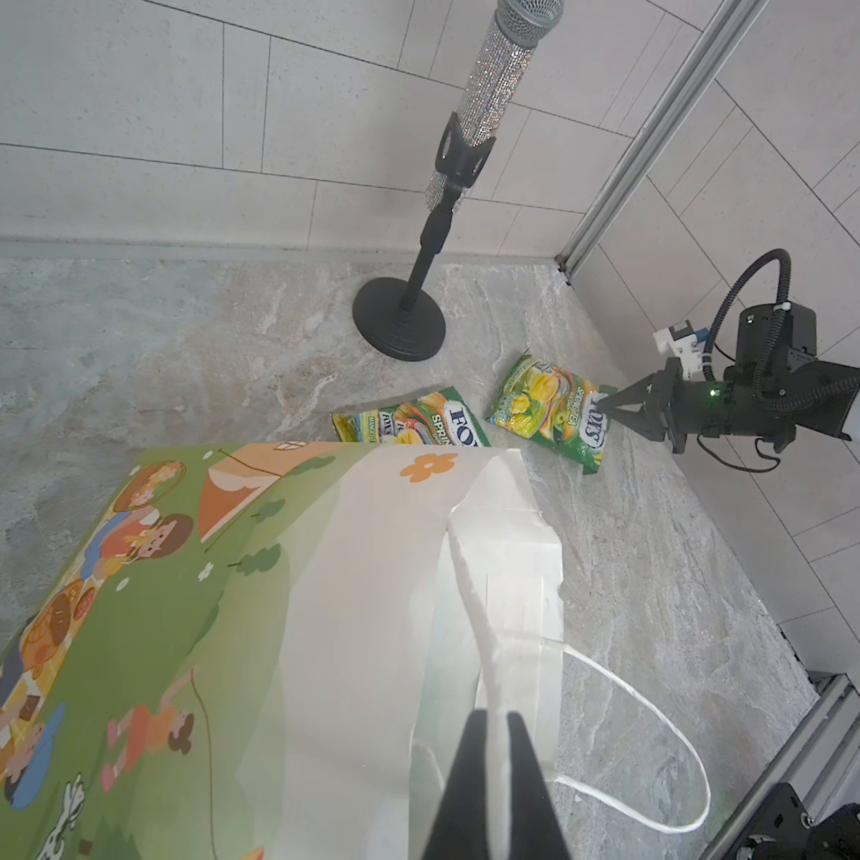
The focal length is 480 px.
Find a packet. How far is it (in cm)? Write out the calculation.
Location: (546, 410)
Endpoints: (500, 390), (606, 434)
Apparent span = sqrt((606 - 500)**2 + (434 - 390)**2) = 115 px
True span ~ 14.5 cm
Distance from the camera = focal length * true span / apparent span = 480 * 14.5 / 115 = 60.5 cm
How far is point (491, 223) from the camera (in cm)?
70.8
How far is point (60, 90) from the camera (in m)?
0.373
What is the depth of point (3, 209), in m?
0.415
